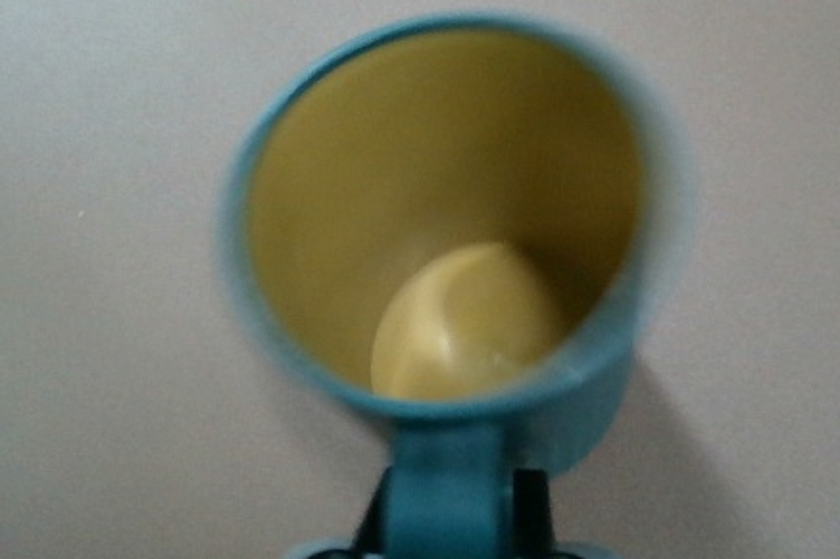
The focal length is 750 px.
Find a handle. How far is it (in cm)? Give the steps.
Location: (446, 498)
Opposite edges: (385, 511), (508, 511)
Size in pixels = 508 - 385 = 123 px
True size ≈ 2.0 cm
Distance = focal length × true size / size in pixels = 750 × 2.0 / 123 = 12.2 cm
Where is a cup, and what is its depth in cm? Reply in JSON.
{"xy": [454, 206], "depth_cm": 19.1}
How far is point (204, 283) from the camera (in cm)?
25.5
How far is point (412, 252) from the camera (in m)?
0.196
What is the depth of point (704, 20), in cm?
27.1
